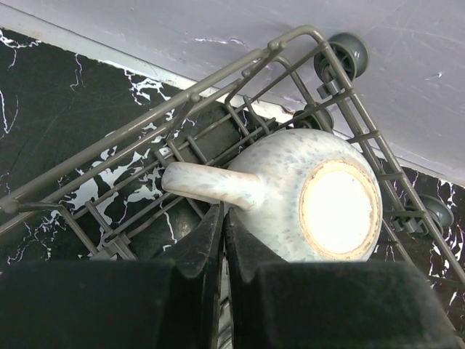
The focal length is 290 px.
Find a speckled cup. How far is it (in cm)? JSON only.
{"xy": [302, 188], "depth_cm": 13.7}
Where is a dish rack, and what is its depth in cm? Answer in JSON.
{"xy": [339, 57], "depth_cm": 16.8}
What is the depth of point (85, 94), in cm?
20.0
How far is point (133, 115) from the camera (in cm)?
21.0
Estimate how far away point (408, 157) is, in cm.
29.9
